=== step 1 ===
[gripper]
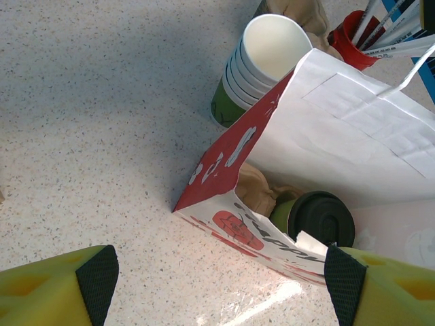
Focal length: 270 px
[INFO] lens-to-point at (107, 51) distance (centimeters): 40.6
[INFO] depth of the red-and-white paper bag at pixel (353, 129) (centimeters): 23.6
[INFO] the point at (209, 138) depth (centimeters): 42.5
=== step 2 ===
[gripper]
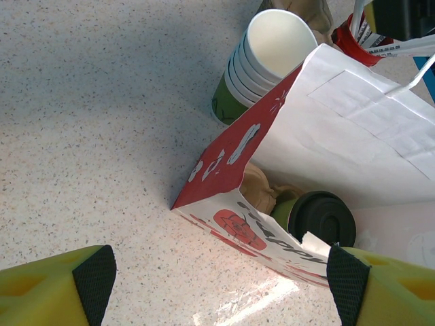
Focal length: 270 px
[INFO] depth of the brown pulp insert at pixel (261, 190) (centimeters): 37.1
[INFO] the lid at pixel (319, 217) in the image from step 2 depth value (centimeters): 29.9
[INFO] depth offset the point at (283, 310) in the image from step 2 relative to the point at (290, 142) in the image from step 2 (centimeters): 9.7
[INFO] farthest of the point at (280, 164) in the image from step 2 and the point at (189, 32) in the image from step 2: point at (189, 32) in the image from step 2
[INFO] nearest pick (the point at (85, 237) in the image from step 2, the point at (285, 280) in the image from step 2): point at (85, 237) in the image from step 2
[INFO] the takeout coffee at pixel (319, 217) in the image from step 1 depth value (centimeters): 30.4
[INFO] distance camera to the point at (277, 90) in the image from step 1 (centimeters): 17.4
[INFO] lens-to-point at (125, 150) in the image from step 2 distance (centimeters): 36.9
